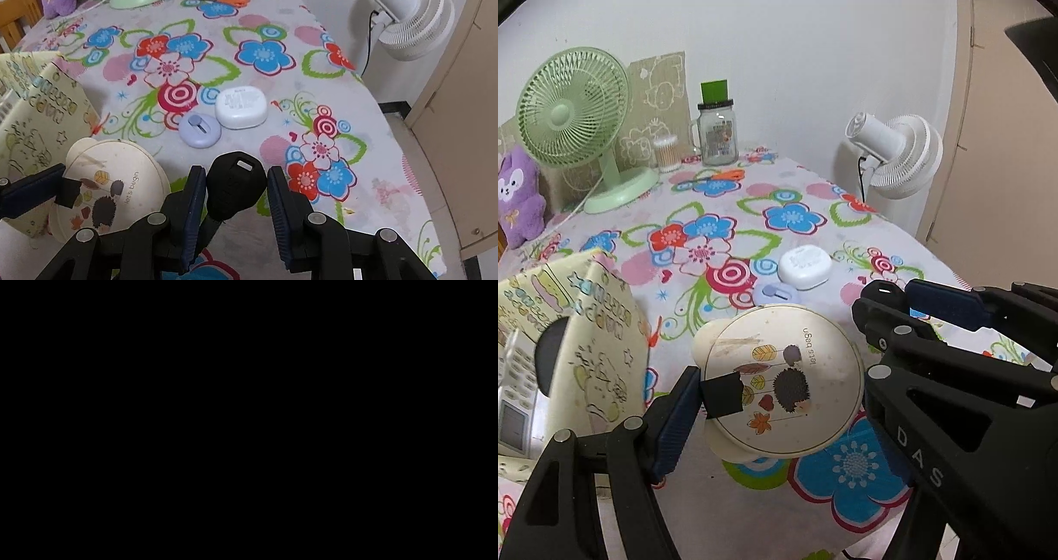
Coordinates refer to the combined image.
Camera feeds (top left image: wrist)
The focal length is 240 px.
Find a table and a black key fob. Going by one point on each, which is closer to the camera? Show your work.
Table: pixel (374, 158), depth ~ 21.0 cm
Black key fob: pixel (236, 183), depth ~ 11.7 cm
Compare the depths: 11.7 < 21.0
Closer to the camera: black key fob
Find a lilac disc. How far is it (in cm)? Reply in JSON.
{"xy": [199, 131], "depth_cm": 22.4}
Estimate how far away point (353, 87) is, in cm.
27.8
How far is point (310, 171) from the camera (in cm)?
20.4
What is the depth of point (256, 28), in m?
0.37
